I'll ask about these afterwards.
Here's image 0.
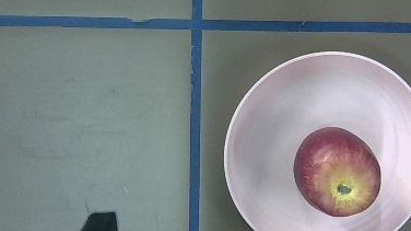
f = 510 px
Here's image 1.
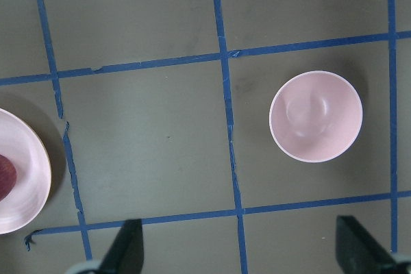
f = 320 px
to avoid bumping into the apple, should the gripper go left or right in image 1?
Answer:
Right.
